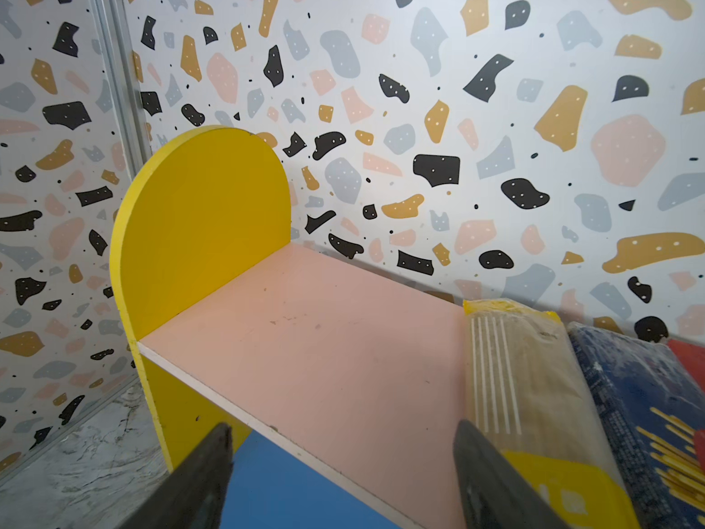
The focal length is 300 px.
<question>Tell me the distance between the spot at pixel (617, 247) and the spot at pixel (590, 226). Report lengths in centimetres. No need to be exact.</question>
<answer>I'd say 3 centimetres.</answer>
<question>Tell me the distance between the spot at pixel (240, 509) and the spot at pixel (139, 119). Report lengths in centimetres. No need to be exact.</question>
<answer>I'd say 60 centimetres.</answer>
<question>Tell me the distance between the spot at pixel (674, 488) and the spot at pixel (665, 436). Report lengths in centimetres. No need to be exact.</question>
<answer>I'd say 3 centimetres.</answer>
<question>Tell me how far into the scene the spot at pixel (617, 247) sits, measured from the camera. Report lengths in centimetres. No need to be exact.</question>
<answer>It's roughly 33 centimetres from the lens.</answer>
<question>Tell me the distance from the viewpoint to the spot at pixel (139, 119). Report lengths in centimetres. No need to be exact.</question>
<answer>Roughly 53 centimetres.</answer>
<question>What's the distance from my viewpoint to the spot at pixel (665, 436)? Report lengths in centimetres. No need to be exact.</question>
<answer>Somewhere near 18 centimetres.</answer>
